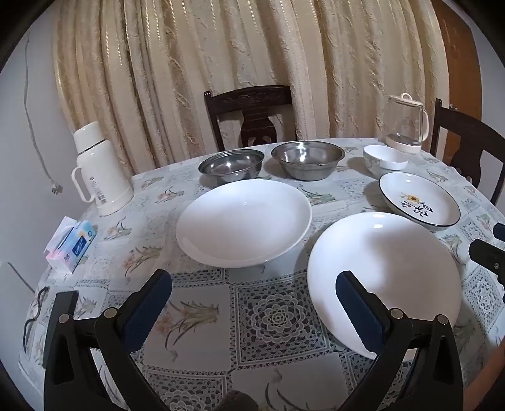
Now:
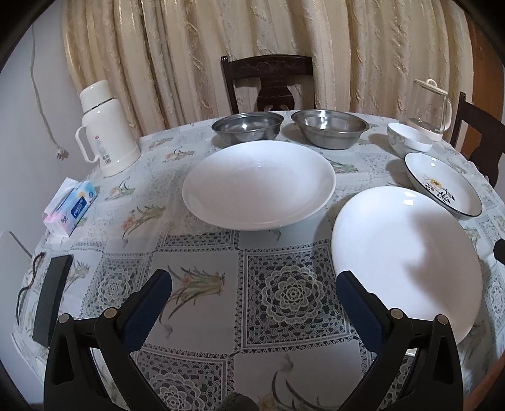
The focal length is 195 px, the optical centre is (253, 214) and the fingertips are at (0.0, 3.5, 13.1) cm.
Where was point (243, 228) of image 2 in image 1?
[232, 265]
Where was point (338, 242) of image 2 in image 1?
[313, 272]
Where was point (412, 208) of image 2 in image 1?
[382, 231]
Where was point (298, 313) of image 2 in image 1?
[283, 333]
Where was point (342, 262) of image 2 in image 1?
[316, 289]
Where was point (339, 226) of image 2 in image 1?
[313, 258]
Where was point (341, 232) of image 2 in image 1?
[315, 262]
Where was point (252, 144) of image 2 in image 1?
[236, 185]
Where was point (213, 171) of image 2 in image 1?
[202, 213]
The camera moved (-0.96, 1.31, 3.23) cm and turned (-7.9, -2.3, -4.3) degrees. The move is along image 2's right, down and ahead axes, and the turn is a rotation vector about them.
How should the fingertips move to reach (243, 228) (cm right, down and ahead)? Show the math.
In image 1: (232, 265)
Lens distortion: small
With the camera's turn undone = (232, 265) rotated by (7.9, 2.3, 4.3) degrees = (238, 236)
Parallax in y = 236 - 228 = 8 px, too small to triangulate
Depth by eye ≈ 18.3 cm
Right of the camera = (x - centre x) · depth / focal length = (243 - 253) · 18.3 / 195 = -0.9 cm
Down from the camera = (y - centre y) · depth / focal length = (228 - 214) · 18.3 / 195 = 1.3 cm
From the fingertips = (right, down, depth) - fingertips = (-0.9, 1.3, 18.3) - (0.0, 3.5, 13.1) = (-0.9, -2.2, 5.2) cm
If I closed now, would that point be between the fingertips? no
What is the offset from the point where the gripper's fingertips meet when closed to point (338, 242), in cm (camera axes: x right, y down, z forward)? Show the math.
In image 1: (313, 272)
Lens distortion: too large to triangulate
Depth by eye ≈ 15.8 cm
Right of the camera ≈ 7.5 cm
Down from the camera ≈ 2.5 cm
From the fingertips = (right, down, depth) - fingertips = (7.5, 2.5, 15.8) - (0.0, 3.5, 13.1) = (7.5, -1.0, 2.7) cm
If I closed now, would that point be between the fingertips? no
